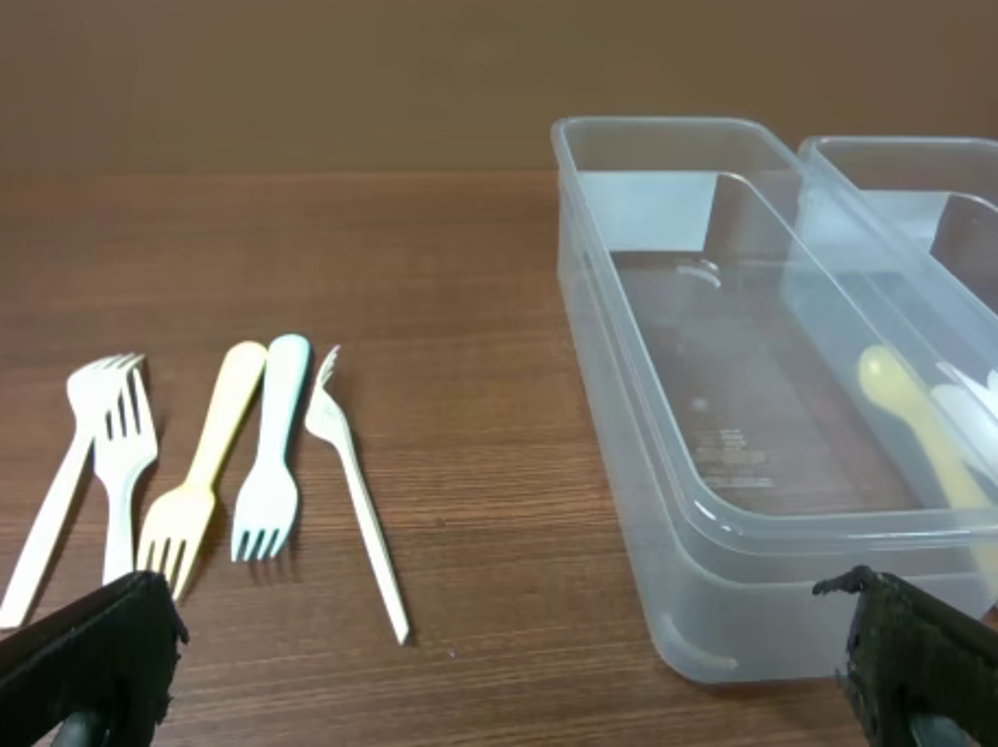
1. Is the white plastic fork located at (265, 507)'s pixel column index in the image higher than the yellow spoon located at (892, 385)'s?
no
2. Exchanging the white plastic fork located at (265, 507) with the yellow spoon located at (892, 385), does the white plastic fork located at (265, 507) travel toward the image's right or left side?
right
